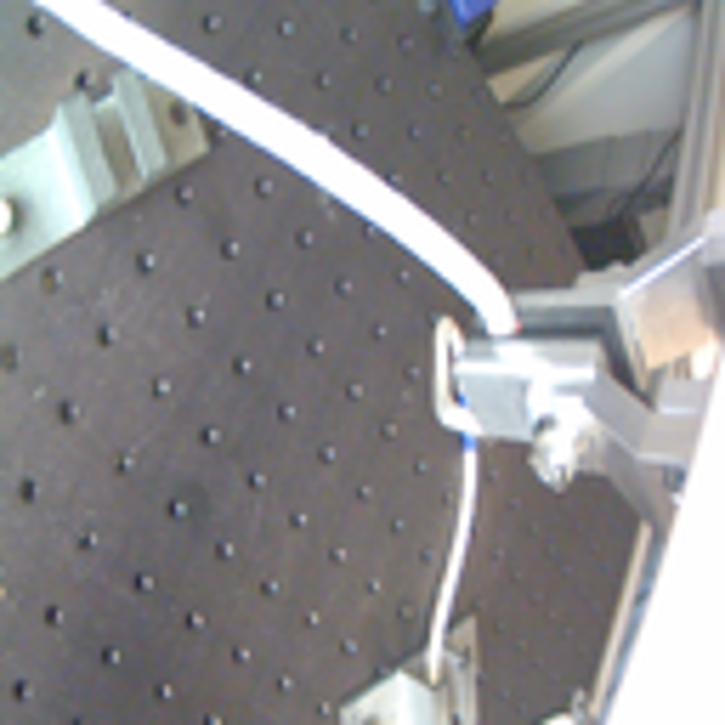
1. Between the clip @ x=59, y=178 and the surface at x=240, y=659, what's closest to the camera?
The clip @ x=59, y=178 is closest.
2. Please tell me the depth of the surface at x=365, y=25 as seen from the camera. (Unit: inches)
Looks like 10.6 in.
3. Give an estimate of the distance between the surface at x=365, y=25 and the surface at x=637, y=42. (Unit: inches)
About 23.6 in apart.
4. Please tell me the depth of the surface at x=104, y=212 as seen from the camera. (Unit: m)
The camera is 0.194 m from the surface at x=104, y=212.
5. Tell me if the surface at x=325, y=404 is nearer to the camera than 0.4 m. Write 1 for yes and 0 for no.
1
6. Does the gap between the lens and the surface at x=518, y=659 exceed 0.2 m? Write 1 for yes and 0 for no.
1
